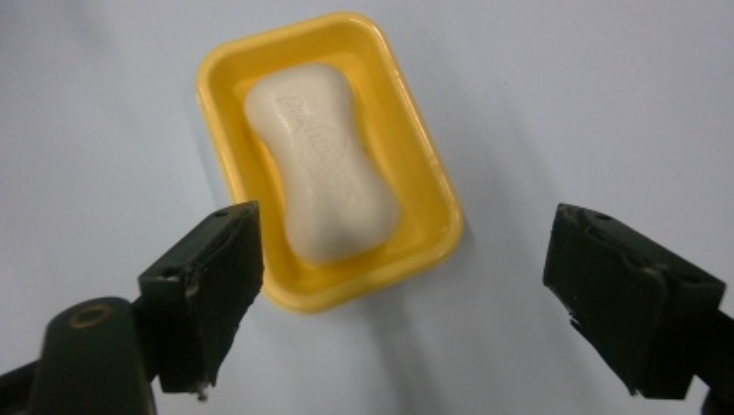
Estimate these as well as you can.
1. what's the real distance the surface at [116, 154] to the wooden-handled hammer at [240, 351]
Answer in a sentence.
There isn't a wooden-handled hammer in this view.
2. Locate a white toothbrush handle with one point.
I can't see the white toothbrush handle here.
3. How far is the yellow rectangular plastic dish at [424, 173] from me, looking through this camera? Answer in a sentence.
The camera's distance to the yellow rectangular plastic dish at [424, 173] comes out to 0.176 m.
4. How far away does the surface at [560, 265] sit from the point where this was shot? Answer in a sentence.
In camera coordinates, the surface at [560, 265] has a depth of 0.091 m.
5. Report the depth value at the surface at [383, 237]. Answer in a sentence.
The surface at [383, 237] lies at roughly 0.161 m from the camera.
